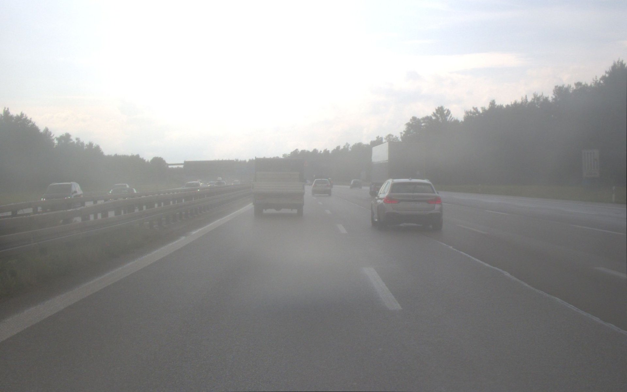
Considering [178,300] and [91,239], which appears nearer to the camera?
[178,300]

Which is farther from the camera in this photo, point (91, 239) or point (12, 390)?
point (91, 239)

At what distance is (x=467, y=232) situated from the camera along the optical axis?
98.0 ft

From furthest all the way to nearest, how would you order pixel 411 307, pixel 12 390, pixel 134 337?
pixel 411 307 > pixel 134 337 > pixel 12 390

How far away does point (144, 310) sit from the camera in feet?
40.7

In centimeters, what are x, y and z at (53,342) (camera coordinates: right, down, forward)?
(-237, 137, 1025)

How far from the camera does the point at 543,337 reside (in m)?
10.7

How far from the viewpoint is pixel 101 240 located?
73.2 feet

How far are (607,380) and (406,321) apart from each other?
140 inches

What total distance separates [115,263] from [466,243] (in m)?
13.0

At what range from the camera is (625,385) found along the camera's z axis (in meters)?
8.15

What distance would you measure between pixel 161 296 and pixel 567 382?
22.7 feet

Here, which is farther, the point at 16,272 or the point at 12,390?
the point at 16,272

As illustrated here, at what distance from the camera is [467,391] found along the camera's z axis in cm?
801

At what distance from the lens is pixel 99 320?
11.6m

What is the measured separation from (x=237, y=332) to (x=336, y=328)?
1.05 meters

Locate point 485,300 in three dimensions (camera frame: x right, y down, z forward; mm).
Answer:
(2098, 1295, 13527)

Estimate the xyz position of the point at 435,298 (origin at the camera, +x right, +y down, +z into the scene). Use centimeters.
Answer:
(154, 131, 1386)

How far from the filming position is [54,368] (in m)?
8.72

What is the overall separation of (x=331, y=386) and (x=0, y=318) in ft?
16.1

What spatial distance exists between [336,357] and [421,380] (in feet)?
4.29

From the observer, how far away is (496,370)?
8.91 m

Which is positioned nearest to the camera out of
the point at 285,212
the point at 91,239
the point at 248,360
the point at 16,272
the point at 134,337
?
the point at 248,360
